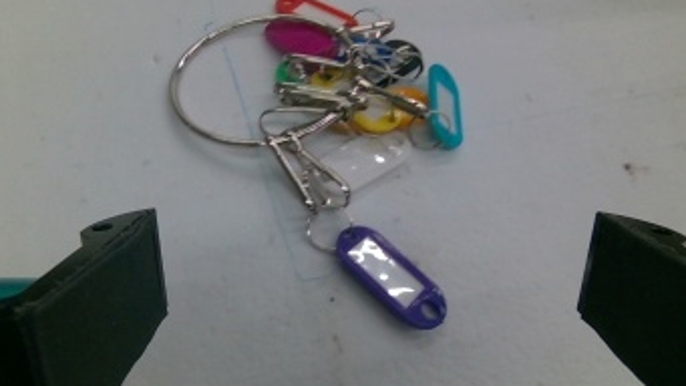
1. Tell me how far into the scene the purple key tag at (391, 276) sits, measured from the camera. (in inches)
The depth of the purple key tag at (391, 276) is 6.4in.
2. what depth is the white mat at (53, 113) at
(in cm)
The distance from the camera to the white mat at (53, 113) is 18.5cm.
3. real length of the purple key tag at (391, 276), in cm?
At its longest, the purple key tag at (391, 276) measures roughly 4.9cm.
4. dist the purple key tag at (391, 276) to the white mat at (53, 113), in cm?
Between the purple key tag at (391, 276) and the white mat at (53, 113), the distance is 15.7cm.
